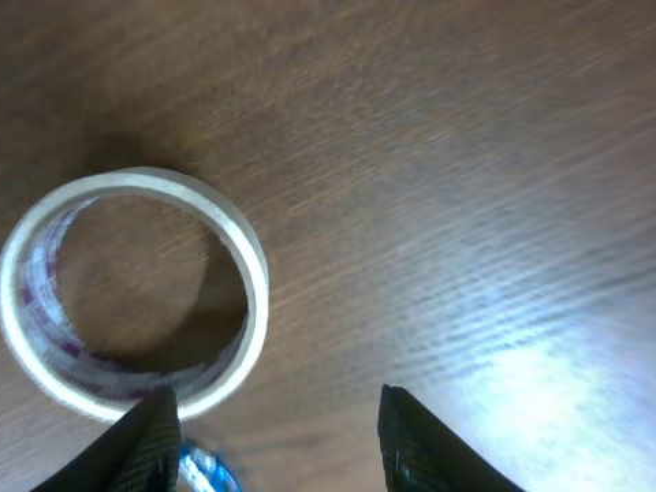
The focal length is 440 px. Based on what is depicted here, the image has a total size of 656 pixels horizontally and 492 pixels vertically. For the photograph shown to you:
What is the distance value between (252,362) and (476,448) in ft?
0.376

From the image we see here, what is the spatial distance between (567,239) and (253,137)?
0.128 m

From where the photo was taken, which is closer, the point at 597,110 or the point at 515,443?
the point at 597,110

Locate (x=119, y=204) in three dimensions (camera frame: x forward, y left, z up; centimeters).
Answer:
(15.7, 7.7, 1.6)

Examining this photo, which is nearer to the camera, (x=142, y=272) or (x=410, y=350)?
(x=142, y=272)

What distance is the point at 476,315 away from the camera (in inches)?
7.31

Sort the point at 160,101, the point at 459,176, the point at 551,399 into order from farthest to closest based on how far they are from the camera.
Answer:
1. the point at 551,399
2. the point at 459,176
3. the point at 160,101

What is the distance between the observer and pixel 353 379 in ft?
0.611

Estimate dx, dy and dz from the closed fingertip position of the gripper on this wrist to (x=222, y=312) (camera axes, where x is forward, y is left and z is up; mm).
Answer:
(77, 32, 9)

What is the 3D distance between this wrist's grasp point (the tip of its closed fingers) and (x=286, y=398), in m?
0.095

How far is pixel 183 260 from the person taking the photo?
0.541 ft

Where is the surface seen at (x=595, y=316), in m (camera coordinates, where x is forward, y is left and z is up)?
(0.192, -0.108, -0.029)

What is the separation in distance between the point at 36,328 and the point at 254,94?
0.372ft

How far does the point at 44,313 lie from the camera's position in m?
0.152

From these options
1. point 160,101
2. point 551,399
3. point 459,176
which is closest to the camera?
point 160,101

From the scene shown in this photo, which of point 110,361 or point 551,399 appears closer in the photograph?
point 110,361

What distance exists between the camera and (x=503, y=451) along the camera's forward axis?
0.204 m

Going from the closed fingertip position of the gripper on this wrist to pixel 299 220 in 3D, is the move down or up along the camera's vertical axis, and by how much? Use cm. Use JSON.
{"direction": "up", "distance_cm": 4.4}

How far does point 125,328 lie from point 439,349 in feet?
0.418

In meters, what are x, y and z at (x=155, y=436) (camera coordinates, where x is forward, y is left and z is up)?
(0.074, 0.030, -0.033)

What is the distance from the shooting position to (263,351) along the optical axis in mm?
178

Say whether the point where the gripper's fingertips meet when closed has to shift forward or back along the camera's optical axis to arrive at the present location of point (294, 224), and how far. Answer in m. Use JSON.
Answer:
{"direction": "forward", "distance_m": 0.073}

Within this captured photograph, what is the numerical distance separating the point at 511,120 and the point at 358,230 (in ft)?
0.223

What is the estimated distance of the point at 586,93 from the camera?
6.67 inches

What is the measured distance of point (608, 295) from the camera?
0.191m

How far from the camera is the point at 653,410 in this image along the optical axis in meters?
0.207

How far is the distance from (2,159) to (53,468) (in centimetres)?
13.2
